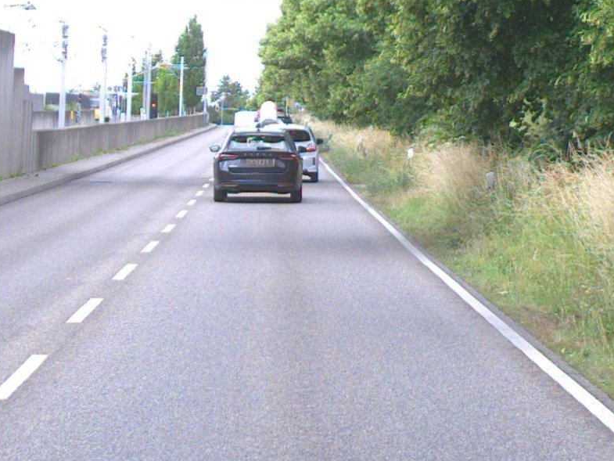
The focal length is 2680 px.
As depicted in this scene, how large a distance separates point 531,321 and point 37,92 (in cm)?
4024

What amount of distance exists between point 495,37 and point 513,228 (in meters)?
2.43

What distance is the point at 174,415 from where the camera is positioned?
14757 mm

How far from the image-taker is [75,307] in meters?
23.2

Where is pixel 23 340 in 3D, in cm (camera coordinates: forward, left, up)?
(1950, 206, -79)

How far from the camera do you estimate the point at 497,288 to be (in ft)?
86.4

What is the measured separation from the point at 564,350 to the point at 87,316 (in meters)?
4.65

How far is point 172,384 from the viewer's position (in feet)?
53.8

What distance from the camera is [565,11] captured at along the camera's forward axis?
110 feet

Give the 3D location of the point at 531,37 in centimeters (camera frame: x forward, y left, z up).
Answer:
(3471, -291, 248)

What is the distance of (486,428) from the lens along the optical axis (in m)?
14.3

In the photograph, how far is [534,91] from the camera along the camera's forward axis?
37.4m

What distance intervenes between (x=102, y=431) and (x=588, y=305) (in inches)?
412

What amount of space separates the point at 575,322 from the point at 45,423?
8405 millimetres

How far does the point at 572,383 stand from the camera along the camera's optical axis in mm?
16626

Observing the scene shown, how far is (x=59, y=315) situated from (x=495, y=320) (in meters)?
3.63

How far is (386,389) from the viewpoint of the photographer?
54.1ft

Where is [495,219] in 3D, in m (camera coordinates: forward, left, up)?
(34.38, -2.42, 0.14)
